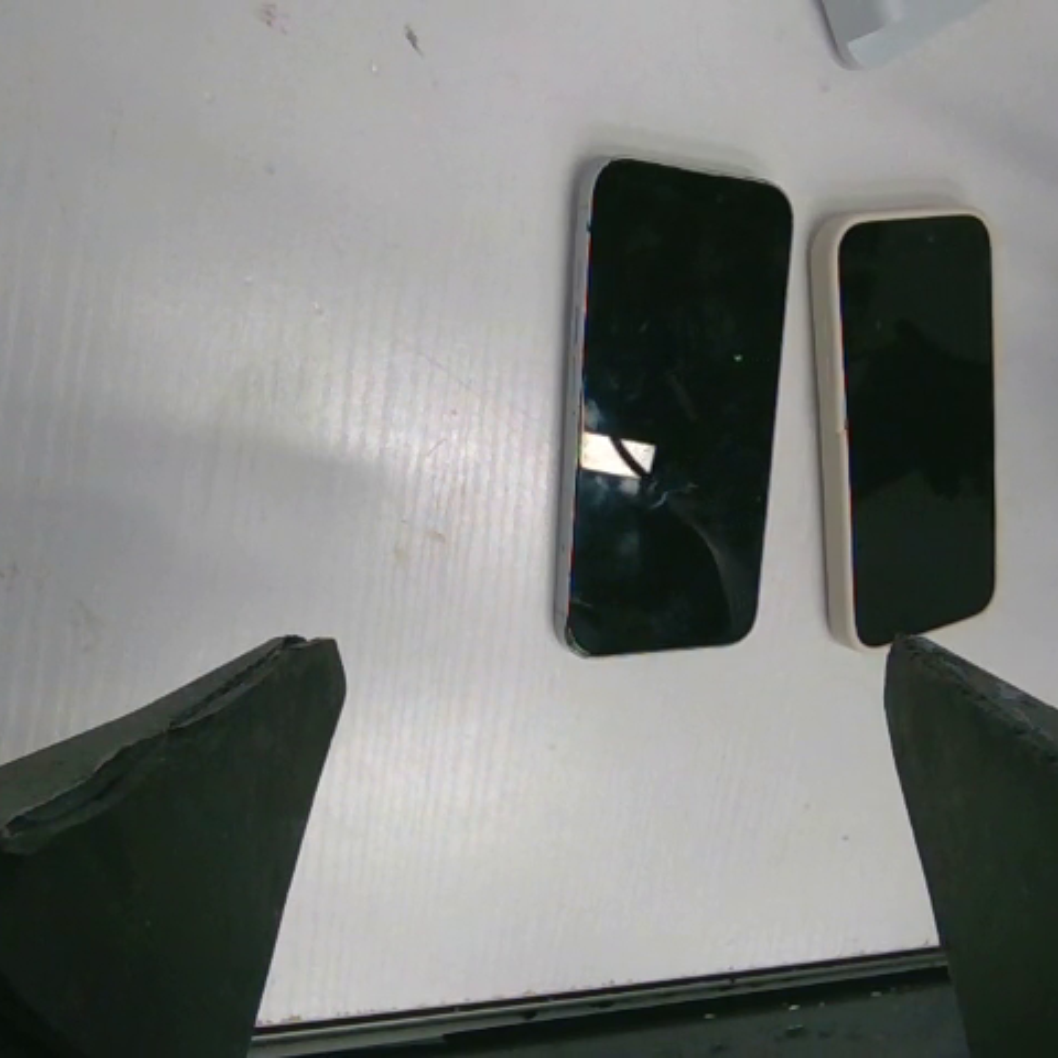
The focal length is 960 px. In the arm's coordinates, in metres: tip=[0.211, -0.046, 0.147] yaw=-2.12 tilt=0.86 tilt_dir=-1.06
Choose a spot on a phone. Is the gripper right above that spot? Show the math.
Phone: at (682, 232)
Where the gripper would land: (380, 543)
Gap right in the image ~ 0.088 m
Gap up in the image ~ 0.087 m
Image right, in the arm's axes = (cos(yaw), sin(yaw)) = (cos(-2.12), sin(-2.12)) = (-0.522, -0.853)
Image up, in the arm's axes = (-sin(yaw), cos(yaw)) = (0.853, -0.522)
Move = gap right * image right + gap up * image up = 0.088 * (-0.522, -0.853) + 0.087 * (0.853, -0.522) = (0.028, -0.120) m
New position = tip + move = (0.211, -0.046) + (0.028, -0.120) = (0.239, -0.166) m
Length of the move = sqrt(0.028**2 + (-0.120)**2) = 0.123 m
Lined up (within 0.02 m)? 0.123 >= 0.02, so no
